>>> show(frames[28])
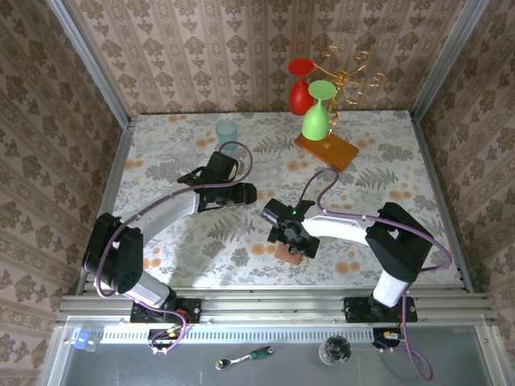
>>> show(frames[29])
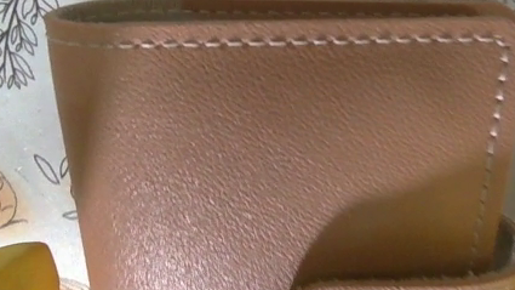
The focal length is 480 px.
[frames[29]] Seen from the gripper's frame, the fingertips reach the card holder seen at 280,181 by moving 0.2 cm to the left, 2.8 cm up and 1.0 cm back.
